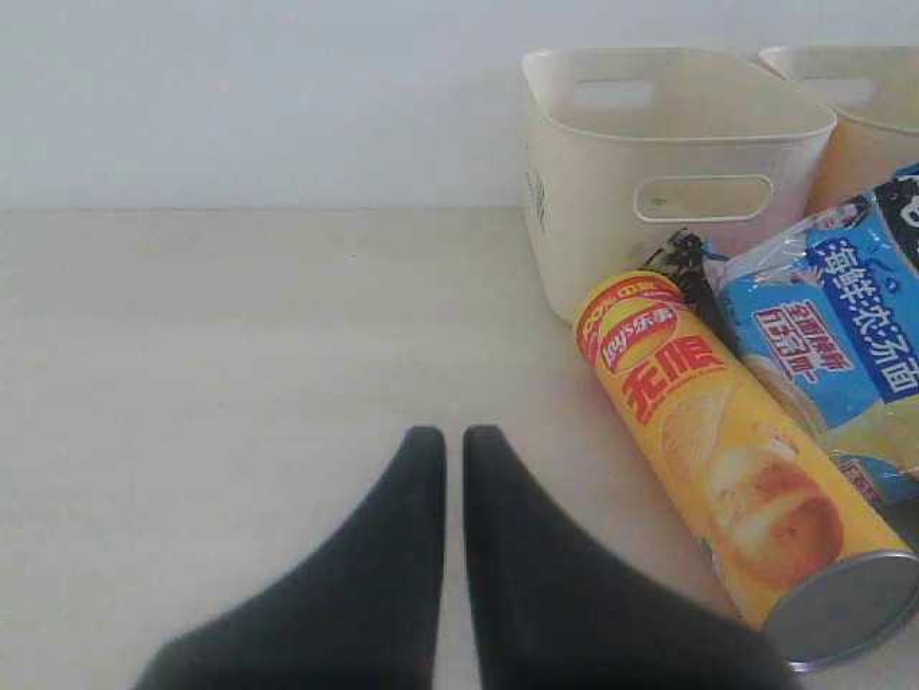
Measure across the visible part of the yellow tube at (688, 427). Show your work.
True span ≈ 22.3 cm
Opposite edges: (582, 309), (880, 642)
Span in pixels = √((880 − 582)² + (642 − 309)²) = 447 px
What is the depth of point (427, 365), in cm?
47.7
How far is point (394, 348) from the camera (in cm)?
49.6
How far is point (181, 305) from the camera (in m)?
0.548
